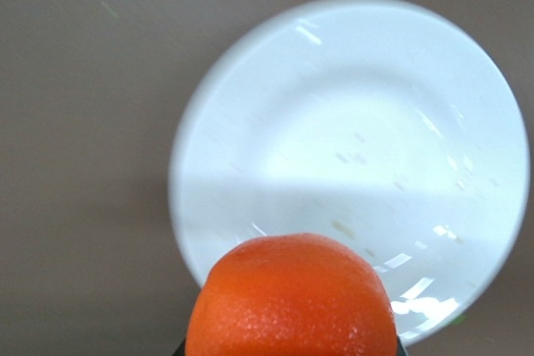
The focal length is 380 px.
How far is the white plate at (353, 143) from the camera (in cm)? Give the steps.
Actual size ≈ 24.3 cm
Opposite edges: (187, 110), (524, 208)
Size in the image = sqrt((524 - 187)^2 + (208 - 110)^2) = 351 px
Depth = focal length * actual size / size in the image = 380 * 24.3 / 351 = 26.3 cm
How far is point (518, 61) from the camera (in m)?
0.264
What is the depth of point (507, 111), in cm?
24.6
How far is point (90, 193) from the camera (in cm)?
23.5
